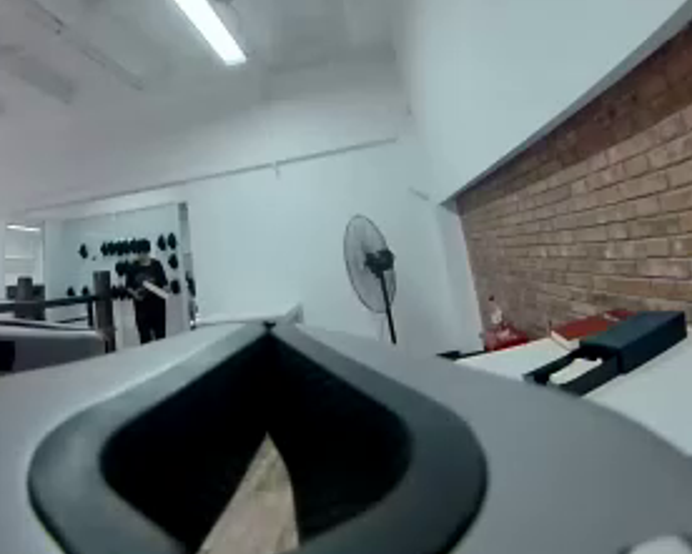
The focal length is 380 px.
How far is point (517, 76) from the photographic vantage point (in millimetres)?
1224

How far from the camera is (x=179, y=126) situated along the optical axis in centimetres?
359.2

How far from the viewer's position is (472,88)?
1.71 metres

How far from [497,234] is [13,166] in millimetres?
5744

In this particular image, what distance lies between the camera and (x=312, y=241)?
141.63 inches

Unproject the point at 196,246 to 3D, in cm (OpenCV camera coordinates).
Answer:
(-150.7, -25.2, 369.8)

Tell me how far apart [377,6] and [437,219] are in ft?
6.44

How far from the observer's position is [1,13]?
1.88 metres

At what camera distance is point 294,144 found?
3525 mm

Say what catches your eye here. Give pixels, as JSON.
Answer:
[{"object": "box", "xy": [623, 344]}]

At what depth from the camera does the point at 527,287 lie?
2.12 m

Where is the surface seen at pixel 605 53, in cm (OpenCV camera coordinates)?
(65.9, -47.4, 74.1)

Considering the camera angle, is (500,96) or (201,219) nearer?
(500,96)

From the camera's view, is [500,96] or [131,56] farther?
[131,56]

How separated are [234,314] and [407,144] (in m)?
2.29

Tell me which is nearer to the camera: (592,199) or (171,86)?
(592,199)

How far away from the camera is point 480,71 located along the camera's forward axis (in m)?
1.54

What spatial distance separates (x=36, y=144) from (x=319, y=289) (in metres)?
4.19
